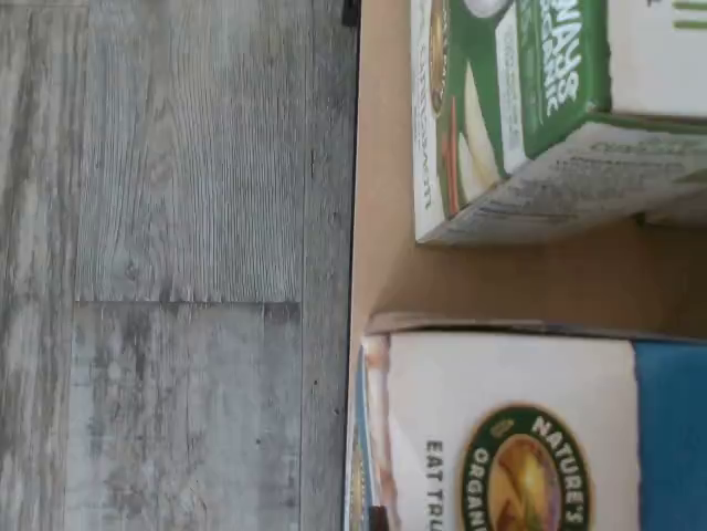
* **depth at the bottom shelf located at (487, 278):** 12.5 inches
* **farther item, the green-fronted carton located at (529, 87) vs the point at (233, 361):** The point at (233, 361)
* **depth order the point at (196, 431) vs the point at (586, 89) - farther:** The point at (196, 431)
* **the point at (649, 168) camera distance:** 5.9 inches
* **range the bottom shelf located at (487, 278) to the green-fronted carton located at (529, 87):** 7.0 inches
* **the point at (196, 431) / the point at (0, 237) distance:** 6.3 inches
